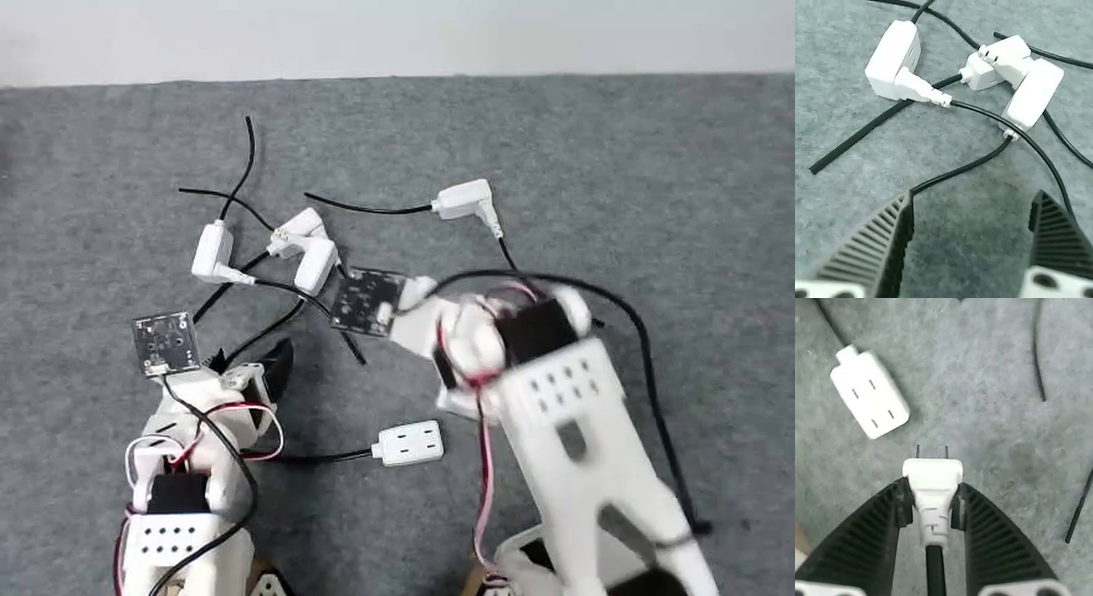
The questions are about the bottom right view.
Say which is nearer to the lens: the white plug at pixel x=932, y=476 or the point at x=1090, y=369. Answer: white plug at pixel x=932, y=476
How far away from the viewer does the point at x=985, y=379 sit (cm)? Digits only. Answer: 21.9
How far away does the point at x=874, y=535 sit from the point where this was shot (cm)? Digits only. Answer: 9.5
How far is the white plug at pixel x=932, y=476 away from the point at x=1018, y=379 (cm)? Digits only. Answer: 13.6
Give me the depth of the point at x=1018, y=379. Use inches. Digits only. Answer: 8.8
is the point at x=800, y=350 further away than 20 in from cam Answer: no
